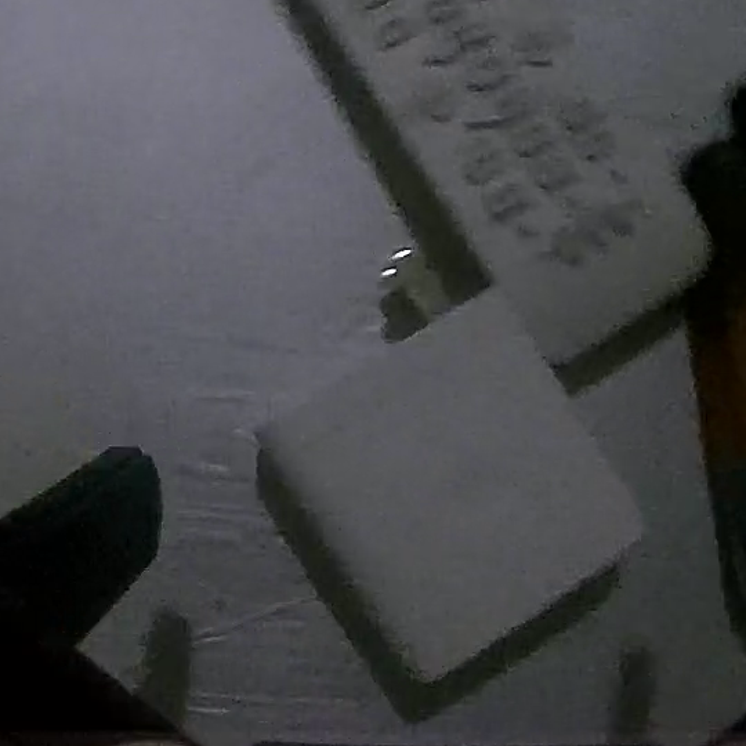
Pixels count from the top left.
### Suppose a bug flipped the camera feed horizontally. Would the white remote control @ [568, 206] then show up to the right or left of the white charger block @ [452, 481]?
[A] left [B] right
A

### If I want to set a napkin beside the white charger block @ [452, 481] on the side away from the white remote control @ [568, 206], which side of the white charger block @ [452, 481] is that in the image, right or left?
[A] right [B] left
B

